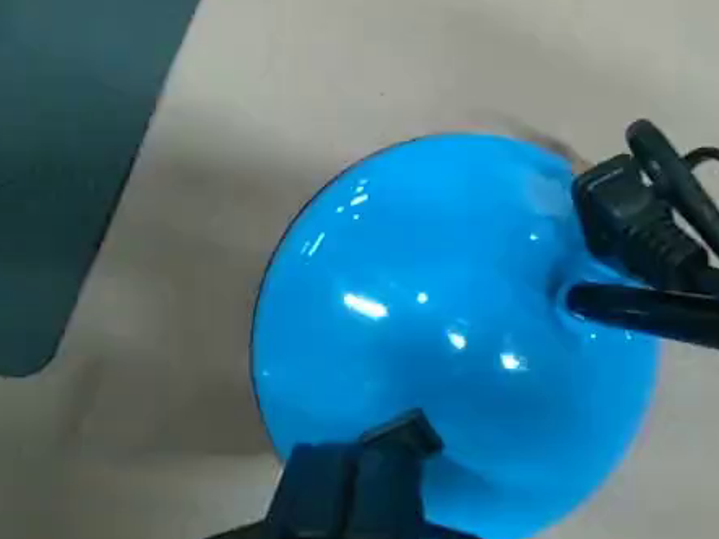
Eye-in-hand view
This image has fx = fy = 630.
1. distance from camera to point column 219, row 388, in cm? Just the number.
19.6
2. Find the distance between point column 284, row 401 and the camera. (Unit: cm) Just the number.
19.1
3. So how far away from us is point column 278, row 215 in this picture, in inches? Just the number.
7.7
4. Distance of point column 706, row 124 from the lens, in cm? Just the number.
22.1
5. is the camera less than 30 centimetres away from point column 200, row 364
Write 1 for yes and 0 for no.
1
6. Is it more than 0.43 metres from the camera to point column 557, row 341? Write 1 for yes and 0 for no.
0
